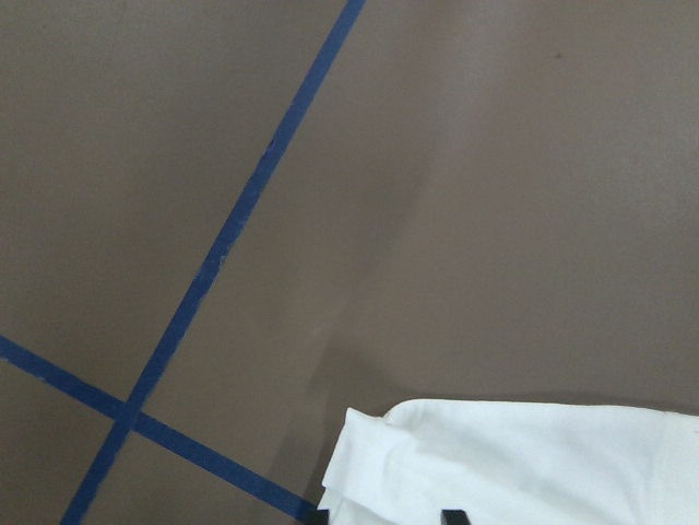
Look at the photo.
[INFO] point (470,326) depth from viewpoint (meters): 0.265
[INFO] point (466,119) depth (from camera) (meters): 0.284
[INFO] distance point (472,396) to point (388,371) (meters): 0.045
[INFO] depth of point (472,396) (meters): 0.260
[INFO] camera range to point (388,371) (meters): 0.261
